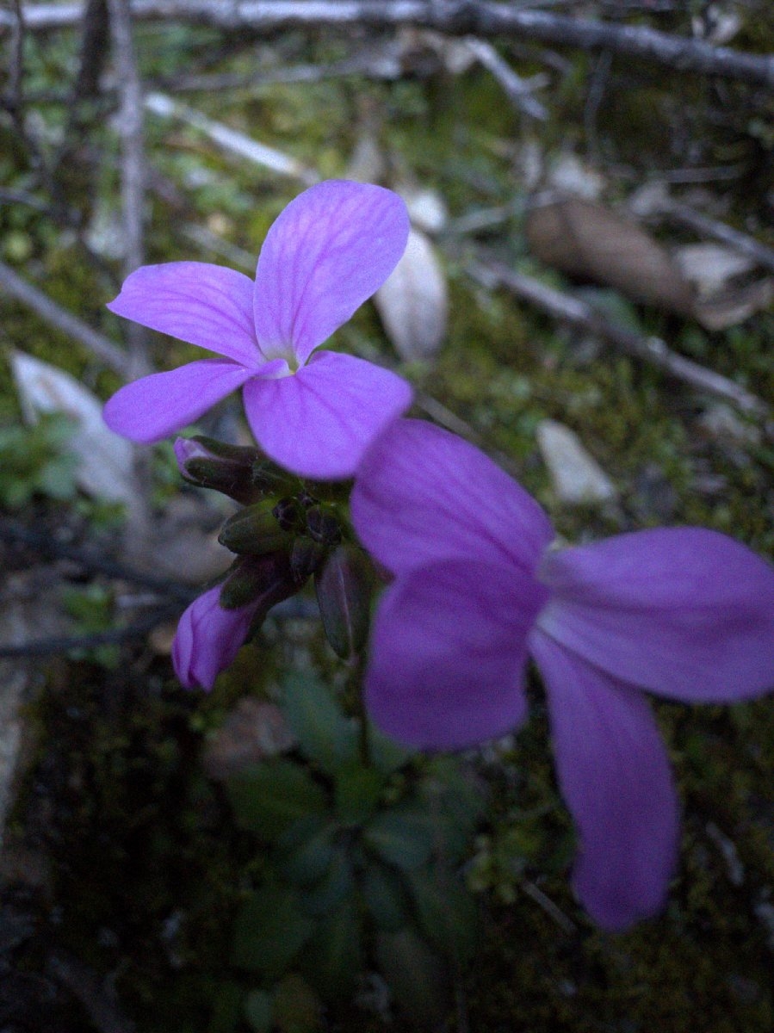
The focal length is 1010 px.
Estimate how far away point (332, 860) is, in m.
0.097
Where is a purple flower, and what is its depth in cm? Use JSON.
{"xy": [276, 332], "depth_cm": 6.7}
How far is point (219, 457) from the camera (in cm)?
7.0
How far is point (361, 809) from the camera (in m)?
0.096
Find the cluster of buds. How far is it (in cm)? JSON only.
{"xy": [284, 539], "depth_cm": 7.0}
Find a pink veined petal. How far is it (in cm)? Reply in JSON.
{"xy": [609, 787], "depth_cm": 5.5}
